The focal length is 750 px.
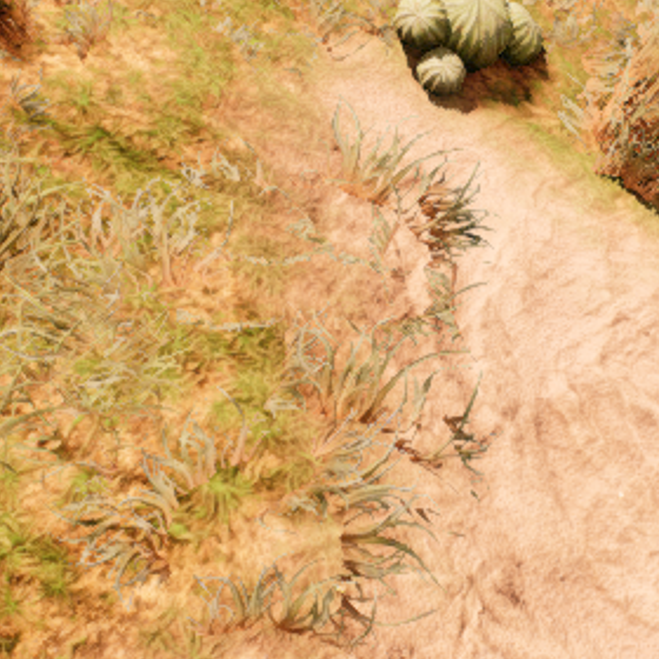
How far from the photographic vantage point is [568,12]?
7.86 feet

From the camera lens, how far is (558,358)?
5.91 feet

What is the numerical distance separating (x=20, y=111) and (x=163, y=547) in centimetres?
94

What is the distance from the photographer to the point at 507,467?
1.62 m

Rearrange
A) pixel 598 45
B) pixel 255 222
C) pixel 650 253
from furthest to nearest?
pixel 598 45
pixel 650 253
pixel 255 222

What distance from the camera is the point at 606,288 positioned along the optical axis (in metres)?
1.91

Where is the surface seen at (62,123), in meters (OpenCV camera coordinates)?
(-0.55, -0.45, 1.71)

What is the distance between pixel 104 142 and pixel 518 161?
1059mm

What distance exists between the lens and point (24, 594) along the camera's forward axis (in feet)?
4.34

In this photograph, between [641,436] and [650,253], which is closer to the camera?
[641,436]

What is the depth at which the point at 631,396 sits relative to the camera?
178 cm

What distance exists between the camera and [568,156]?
2.09 m

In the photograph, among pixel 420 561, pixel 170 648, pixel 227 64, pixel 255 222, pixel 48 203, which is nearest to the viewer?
pixel 170 648

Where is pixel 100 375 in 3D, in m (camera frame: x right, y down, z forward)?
(-0.39, 0.07, 1.48)

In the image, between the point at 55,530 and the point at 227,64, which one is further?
the point at 227,64

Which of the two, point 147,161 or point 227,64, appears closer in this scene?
point 147,161

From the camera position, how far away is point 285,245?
172 centimetres

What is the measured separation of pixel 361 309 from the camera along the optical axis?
67.0 inches

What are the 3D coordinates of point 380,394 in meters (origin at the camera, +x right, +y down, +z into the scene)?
(0.11, 0.12, 1.53)

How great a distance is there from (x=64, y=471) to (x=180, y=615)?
31 cm

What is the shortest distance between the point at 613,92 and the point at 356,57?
2.89 ft

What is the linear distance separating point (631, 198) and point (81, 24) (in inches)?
59.6

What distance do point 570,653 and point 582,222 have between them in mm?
1085
